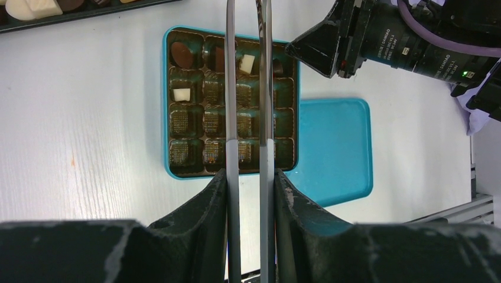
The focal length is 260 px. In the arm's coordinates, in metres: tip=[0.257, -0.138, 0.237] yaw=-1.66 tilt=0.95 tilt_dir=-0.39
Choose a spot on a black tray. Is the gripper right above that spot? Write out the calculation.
Black tray: pixel (16, 25)
Spot straight below the gripper: (195, 159)
Offset right in the image: about -0.180 m
Offset up in the image: about 0.141 m
Image right, in the arm's axes = (cos(yaw), sin(yaw)) = (cos(-1.66), sin(-1.66)) = (-0.089, -0.996)
Image up, in the arm's axes = (-sin(yaw), cos(yaw)) = (0.996, -0.089)
Move = offset right * image right + offset up * image up = -0.180 * (-0.089, -0.996) + 0.141 * (0.996, -0.089) = (0.156, 0.167) m
New position = tip + move = (0.257, -0.138) + (0.156, 0.167) = (0.413, 0.029) m
Length of the move = sqrt(0.156^2 + 0.167^2) = 0.229 m
Lined up (within 0.02 m)? 0.229 >= 0.02, so no
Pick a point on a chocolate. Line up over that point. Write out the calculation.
Chocolate: pixel (181, 53)
Spot straight below the gripper: (195, 159)
Offset right in the image: about -0.017 m
Offset up in the image: about 0.129 m
Image right, in the arm's axes = (cos(yaw), sin(yaw)) = (cos(-1.66), sin(-1.66)) = (-0.089, -0.996)
Image up, in the arm's axes = (-sin(yaw), cos(yaw)) = (0.996, -0.089)
Move = offset right * image right + offset up * image up = -0.017 * (-0.089, -0.996) + 0.129 * (0.996, -0.089) = (0.130, 0.005) m
New position = tip + move = (0.257, -0.138) + (0.130, 0.005) = (0.387, -0.133) m
Length of the move = sqrt(0.130^2 + 0.005^2) = 0.130 m
Lined up before moving (within 0.02 m)? 0.130 >= 0.02, so no
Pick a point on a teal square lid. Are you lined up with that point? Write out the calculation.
Teal square lid: pixel (331, 175)
Spot straight below the gripper: (195, 159)
Offset right in the image: about 0.247 m
Offset up in the image: about -0.038 m
Image right, in the arm's axes = (cos(yaw), sin(yaw)) = (cos(-1.66), sin(-1.66)) = (-0.089, -0.996)
Image up, in the arm's axes = (-sin(yaw), cos(yaw)) = (0.996, -0.089)
Move = offset right * image right + offset up * image up = 0.247 * (-0.089, -0.996) + (-0.038) * (0.996, -0.089) = (-0.060, -0.243) m
New position = tip + move = (0.257, -0.138) + (-0.060, -0.243) = (0.197, -0.381) m
Length of the move = sqrt((-0.060)^2 + (-0.243)^2) = 0.250 m
Lined up (within 0.02 m)? 0.250 >= 0.02, so no
